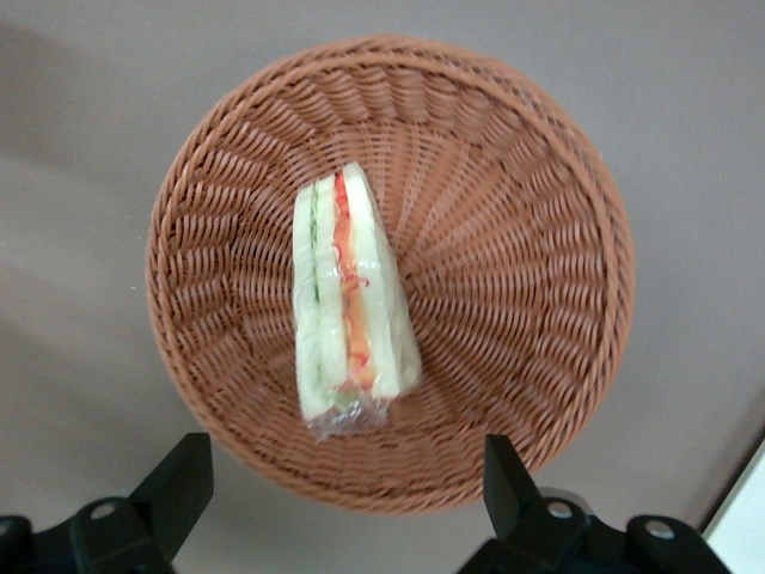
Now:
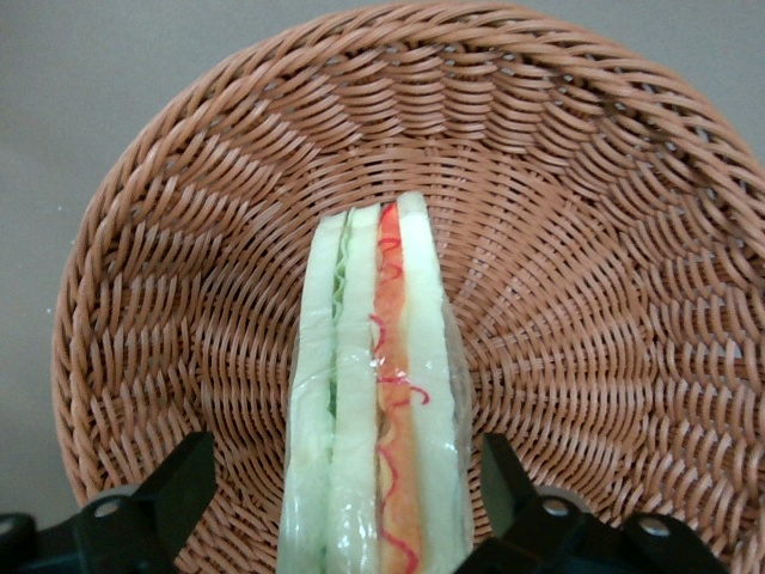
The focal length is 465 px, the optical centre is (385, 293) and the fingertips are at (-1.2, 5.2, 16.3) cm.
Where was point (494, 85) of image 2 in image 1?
[389, 84]
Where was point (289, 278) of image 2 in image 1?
[286, 234]
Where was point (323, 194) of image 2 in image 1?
[297, 174]
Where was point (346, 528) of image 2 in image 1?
[330, 354]
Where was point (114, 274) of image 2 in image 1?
[175, 250]
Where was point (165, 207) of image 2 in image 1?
[198, 202]
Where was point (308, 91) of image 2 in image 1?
[272, 111]
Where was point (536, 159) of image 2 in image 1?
[434, 124]
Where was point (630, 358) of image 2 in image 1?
[524, 249]
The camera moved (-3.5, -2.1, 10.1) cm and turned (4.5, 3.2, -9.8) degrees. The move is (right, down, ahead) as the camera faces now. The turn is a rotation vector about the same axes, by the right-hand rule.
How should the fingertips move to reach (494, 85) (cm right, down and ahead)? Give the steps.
In image 1: (389, 84)
Lens distortion: small
Corrected for the turn = (389, 84) rotated by (-4.5, -3.2, 9.8) degrees = (395, 128)
Shift in x = 395 - 494 = -99 px
Pixels from centre = 395 - 385 = 10 px
Depth = (focal length * move right - pixels from centre * move ahead) / shift = (465 * (-3.5) - 10 * 10.1) / (-99) = (-1627.5 - 101) / (-99) = -1728.5 / (-99) = 17.5 cm
Right of the camera = (x - centre x) * depth / focal length = (494 - 385) * 17.5 / 465 = 4.1 cm
Down from the camera = (y - centre y) * depth / focal length = (85 - 293) * 17.5 / 465 = -7.8 cm
From the fingertips = (right, down, depth) - fingertips = (4.1, -7.8, 17.5) - (-1.2, 5.2, 16.3) = (5.3, -13.0, 1.2) cm
Would the fingertips close on that exact spot? no
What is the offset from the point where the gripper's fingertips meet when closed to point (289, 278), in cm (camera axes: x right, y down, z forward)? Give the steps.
In image 1: (286, 234)
Lens distortion: small
Corrected for the turn = (286, 234) rotated by (-4.5, -3.2, 9.8) degrees = (268, 252)
Shift in y = 252 - 278 = -26 px
Pixels from centre = 252 - 293 = -41 px
Depth = (focal length * move down - pixels from centre * move ahead) / shift = (465 * (-2.1) - (-41) * 10.1) / (-26) = (-976.5 - (-414.1)) / (-26) = -562.4 / (-26) = 21.6 cm
Right of the camera = (x - centre x) * depth / focal length = (289 - 385) * 21.6 / 465 = -4.5 cm
Down from the camera = (y - centre y) * depth / focal length = (278 - 293) * 21.6 / 465 = -0.7 cm
From the fingertips = (right, down, depth) - fingertips = (-4.5, -0.7, 21.6) - (-1.2, 5.2, 16.3) = (-3.3, -5.9, 5.3) cm
Would the fingertips close on that exact spot? no
